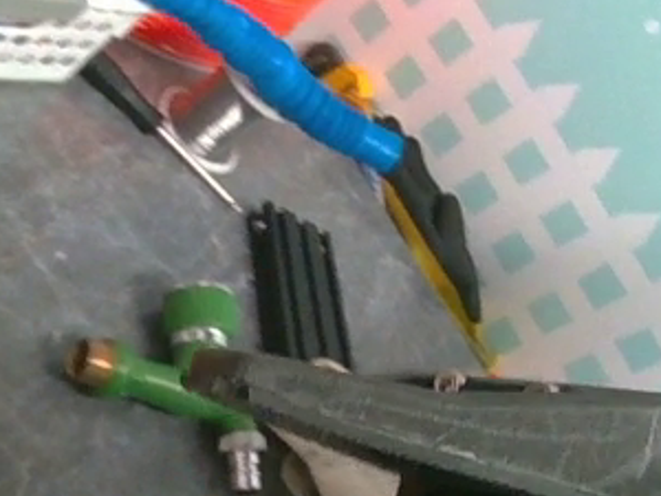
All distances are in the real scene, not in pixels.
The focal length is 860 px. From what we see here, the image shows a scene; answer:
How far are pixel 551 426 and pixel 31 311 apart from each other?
1.013 ft

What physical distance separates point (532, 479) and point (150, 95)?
0.462 metres

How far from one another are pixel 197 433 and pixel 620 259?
1.482 ft

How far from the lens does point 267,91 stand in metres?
0.512

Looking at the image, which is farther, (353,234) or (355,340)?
(353,234)

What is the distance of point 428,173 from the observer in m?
0.809

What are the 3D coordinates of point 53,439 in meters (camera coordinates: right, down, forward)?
(-0.121, 0.083, 0.362)

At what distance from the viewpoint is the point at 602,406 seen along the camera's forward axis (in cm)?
13.8

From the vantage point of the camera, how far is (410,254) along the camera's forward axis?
719mm

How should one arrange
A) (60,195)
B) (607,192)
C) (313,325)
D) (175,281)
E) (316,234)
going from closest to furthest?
(60,195)
(175,281)
(313,325)
(316,234)
(607,192)

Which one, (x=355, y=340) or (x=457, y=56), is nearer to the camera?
(x=355, y=340)

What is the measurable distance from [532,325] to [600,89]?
0.212 m

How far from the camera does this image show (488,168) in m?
0.788

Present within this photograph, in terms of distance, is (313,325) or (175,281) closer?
(175,281)

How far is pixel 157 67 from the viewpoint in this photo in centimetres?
57.5

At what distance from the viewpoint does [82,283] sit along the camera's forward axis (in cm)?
42.3

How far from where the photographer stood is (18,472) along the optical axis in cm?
34.0

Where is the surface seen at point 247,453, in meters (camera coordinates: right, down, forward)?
(-0.042, 0.104, 0.428)

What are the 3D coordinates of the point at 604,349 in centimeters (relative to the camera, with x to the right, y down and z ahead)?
(23.7, 8.9, 76.5)

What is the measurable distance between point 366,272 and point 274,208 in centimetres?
11.6

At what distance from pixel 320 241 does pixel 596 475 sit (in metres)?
0.452

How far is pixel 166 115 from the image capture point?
551 millimetres

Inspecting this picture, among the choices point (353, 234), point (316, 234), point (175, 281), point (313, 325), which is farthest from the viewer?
point (353, 234)
